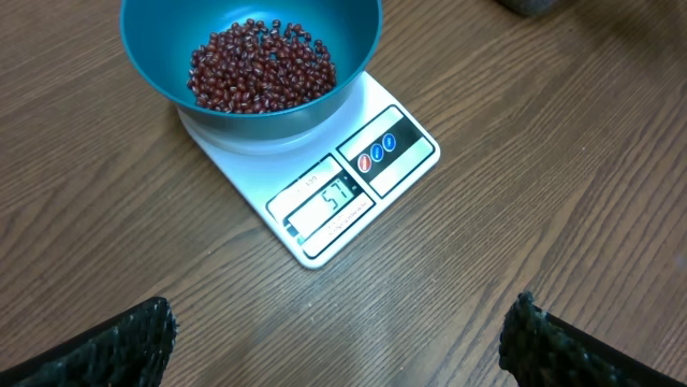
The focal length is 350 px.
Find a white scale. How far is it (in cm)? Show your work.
Position in the image: (318, 178)
Opposite edges: (243, 195), (375, 82)
Size in pixels = √((375 - 243)² + (195 - 82)²) = 174 px
Physical size ≈ 14.9 cm
Distance = focal length × physical size / size in pixels = 350 × 14.9 / 174 = 30.0 cm
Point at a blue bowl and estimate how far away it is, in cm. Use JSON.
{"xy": [167, 26], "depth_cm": 25.7}
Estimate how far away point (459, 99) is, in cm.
33.4
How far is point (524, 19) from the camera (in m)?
0.376
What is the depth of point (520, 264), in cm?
28.2
